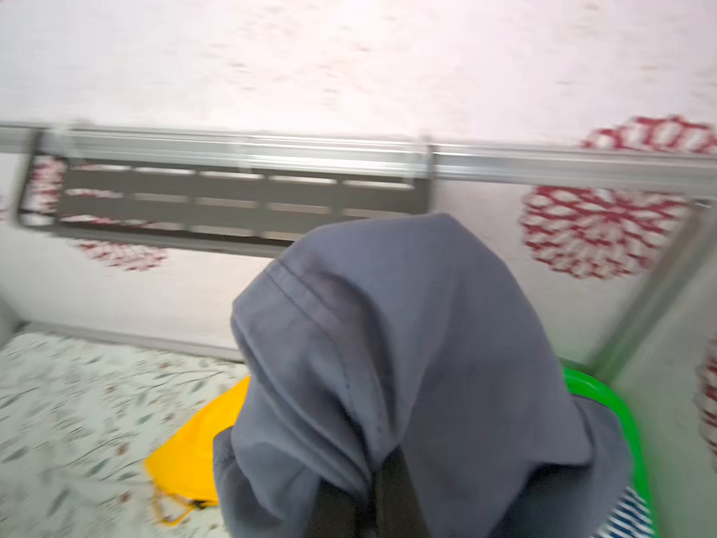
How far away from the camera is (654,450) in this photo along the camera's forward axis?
0.445 m

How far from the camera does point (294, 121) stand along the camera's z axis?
0.388 m

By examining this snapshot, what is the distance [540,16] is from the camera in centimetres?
28.7

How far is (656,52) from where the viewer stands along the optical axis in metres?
0.287

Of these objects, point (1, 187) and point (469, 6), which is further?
point (1, 187)

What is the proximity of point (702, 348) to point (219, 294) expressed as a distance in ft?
2.287

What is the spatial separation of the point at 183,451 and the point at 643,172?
71.7cm

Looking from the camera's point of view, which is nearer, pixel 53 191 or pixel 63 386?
pixel 53 191

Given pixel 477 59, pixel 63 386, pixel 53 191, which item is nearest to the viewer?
pixel 477 59

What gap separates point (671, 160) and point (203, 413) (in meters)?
0.731

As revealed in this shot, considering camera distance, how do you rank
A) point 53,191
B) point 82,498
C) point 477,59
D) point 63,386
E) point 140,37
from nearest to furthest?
point 477,59, point 140,37, point 53,191, point 82,498, point 63,386

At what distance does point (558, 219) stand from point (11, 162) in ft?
2.574

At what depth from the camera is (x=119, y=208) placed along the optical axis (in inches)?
16.99

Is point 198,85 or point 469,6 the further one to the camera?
point 198,85

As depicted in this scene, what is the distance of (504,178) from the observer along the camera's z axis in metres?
0.375

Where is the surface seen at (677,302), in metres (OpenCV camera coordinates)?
(0.395, 0.038, 0.409)

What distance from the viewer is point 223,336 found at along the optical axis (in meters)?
0.708

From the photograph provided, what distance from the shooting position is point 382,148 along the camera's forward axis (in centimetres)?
37.3

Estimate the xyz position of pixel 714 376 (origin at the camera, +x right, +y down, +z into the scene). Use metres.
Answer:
(0.388, 0.108, 0.362)

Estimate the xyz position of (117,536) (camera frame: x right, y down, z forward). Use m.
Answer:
(-0.342, 0.354, 0.499)

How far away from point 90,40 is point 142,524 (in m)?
0.598

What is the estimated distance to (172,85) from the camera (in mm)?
388

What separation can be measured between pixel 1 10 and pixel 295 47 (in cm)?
33.7
